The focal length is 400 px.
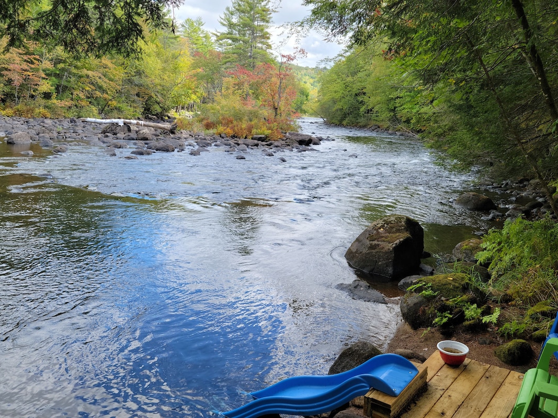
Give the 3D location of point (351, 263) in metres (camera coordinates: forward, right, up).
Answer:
(6.25, 1.13, -0.85)

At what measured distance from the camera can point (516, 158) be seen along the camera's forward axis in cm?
683

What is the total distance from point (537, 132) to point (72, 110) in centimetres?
3162

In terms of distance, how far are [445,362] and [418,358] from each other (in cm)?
65

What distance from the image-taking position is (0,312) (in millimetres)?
4268

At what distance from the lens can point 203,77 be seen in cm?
4517

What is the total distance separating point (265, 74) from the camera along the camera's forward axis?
29.5 meters

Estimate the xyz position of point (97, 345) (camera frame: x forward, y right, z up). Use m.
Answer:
(3.81, -1.73, -1.30)

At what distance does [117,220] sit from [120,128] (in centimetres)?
1708

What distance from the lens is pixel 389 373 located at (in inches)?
99.4

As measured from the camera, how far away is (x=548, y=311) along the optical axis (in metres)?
3.77

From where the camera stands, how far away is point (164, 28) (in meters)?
6.08

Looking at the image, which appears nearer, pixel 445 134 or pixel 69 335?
pixel 69 335

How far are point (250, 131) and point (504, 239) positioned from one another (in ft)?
70.7

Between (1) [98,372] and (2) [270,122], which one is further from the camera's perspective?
(2) [270,122]

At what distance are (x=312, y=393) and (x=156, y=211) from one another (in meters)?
6.73

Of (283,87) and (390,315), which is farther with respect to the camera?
(283,87)

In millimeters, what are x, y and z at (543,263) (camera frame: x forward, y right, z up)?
(4192, 2754, -563)

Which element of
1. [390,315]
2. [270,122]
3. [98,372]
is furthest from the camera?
[270,122]

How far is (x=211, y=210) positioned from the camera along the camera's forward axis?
354 inches

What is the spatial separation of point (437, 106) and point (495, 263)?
378cm

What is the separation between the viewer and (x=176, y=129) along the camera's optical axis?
2601cm

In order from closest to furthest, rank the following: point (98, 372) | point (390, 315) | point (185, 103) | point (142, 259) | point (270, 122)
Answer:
1. point (98, 372)
2. point (390, 315)
3. point (142, 259)
4. point (270, 122)
5. point (185, 103)
